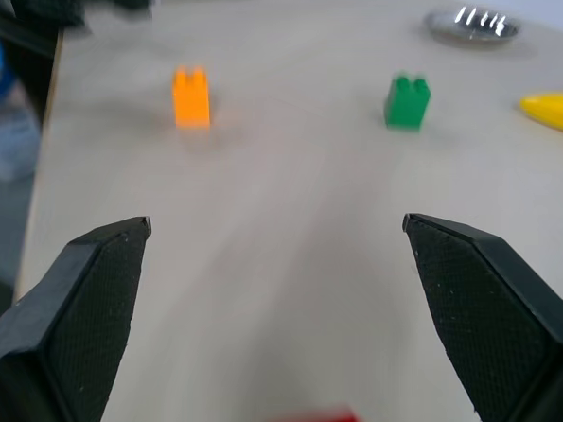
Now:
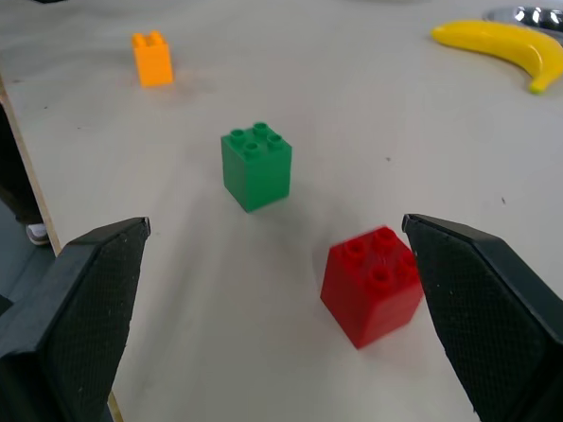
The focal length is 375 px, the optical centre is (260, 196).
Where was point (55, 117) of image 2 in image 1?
[82, 148]
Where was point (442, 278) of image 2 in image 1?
on the gripper
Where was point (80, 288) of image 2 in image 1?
on the gripper
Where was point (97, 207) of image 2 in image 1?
hidden
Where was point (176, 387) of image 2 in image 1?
out of view
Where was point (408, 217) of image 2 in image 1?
on the gripper
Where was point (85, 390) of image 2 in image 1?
on the gripper
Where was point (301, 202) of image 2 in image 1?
[293, 309]
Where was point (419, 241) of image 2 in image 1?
on the gripper
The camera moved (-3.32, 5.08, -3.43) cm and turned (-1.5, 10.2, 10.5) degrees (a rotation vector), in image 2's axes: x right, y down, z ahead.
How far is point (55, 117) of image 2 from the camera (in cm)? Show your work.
Match in image 1: (82, 148)
Lens distortion: small
Corrected for the turn = (82, 148) rotated by (1.5, -10.2, -10.5) degrees = (-16, 176)
Shift in x = -16 − 55 = -71 px
Pixels from centre = -16 − 260 = -276 px
Depth = (focal length × move right − pixels from centre × move ahead) ÷ shift = (375 × (-3.32) − (-276) × (-3.43)) ÷ (-71) = (-1245 − 946.68) ÷ (-71) = -2191.68 ÷ (-71) = 30.9 cm
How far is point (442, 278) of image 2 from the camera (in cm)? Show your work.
Match in image 1: it moves with the camera, so can't triangulate
Depth by eye ≈ 8.4 cm
